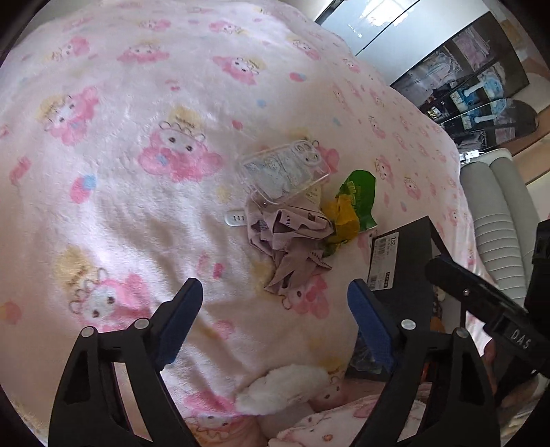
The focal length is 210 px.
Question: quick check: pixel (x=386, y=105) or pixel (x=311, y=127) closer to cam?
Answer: pixel (x=311, y=127)

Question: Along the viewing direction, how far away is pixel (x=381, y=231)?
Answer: approx. 13 in

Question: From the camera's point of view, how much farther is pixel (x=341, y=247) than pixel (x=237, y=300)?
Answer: approx. 4 in

